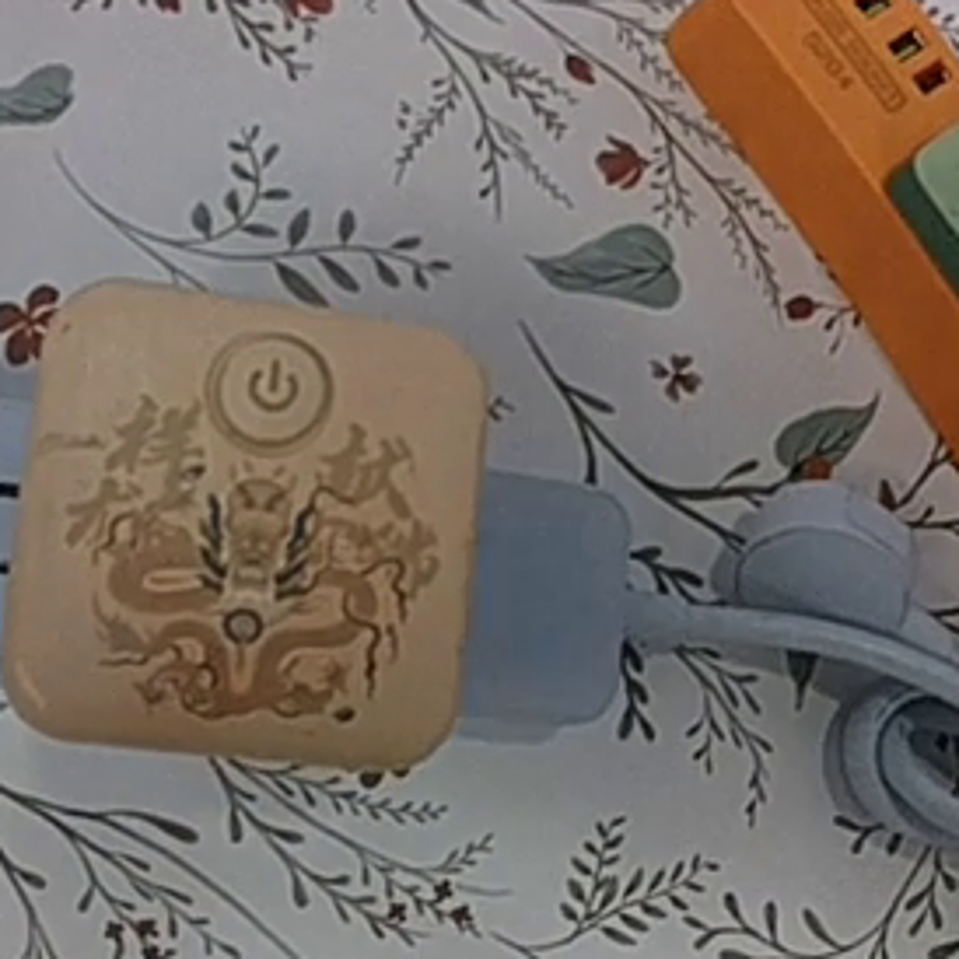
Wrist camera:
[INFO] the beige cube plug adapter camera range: 14 cm.
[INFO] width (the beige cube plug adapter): 5 cm.
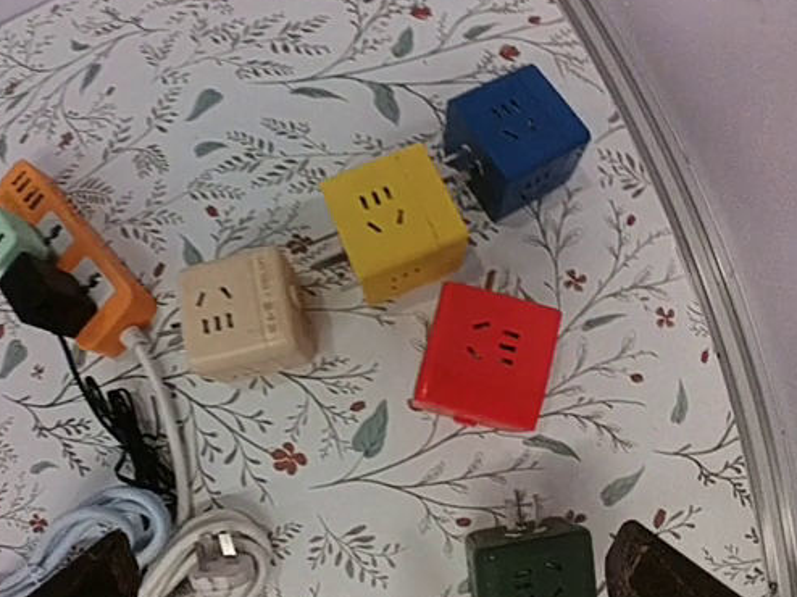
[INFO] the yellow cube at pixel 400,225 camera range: 27 cm.
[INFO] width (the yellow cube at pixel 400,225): 6 cm.
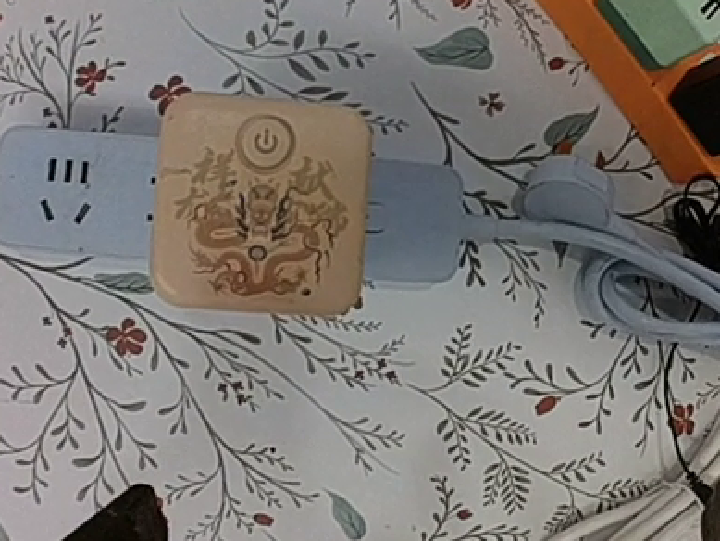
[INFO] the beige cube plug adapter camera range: 16 cm.
